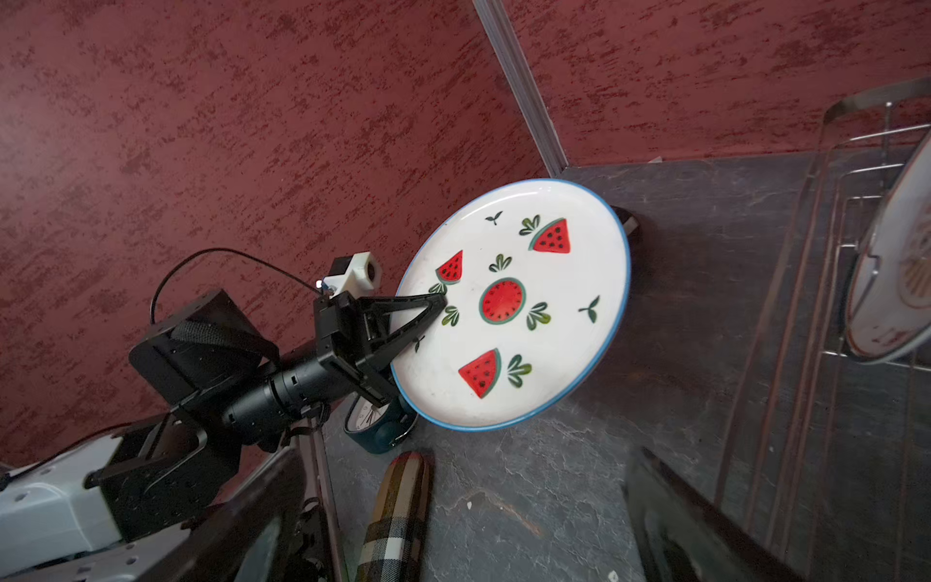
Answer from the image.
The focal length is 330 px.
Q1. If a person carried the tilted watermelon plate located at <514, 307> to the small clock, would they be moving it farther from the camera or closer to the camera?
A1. farther

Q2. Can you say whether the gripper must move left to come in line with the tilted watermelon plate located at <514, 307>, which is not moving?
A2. no

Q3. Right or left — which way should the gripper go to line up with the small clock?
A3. left

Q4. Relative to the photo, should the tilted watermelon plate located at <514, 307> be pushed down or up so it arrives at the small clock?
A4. down

